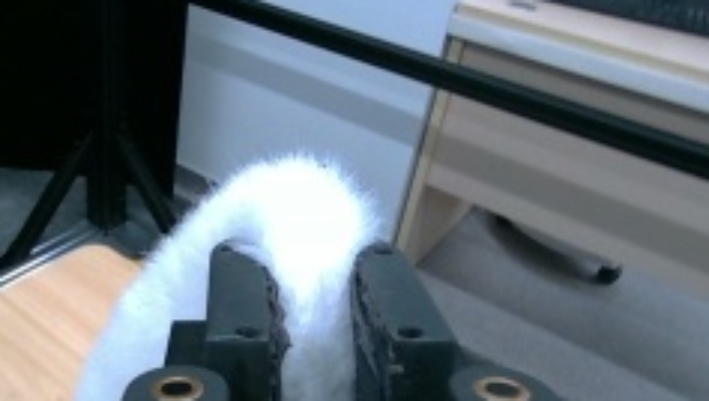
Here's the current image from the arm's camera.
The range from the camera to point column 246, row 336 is 3.1 in.
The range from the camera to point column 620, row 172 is 53.5 in.
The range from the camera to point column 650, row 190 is 53.0 in.
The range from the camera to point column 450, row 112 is 58.4 in.
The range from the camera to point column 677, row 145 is 38.2 in.
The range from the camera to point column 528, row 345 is 64.3 in.
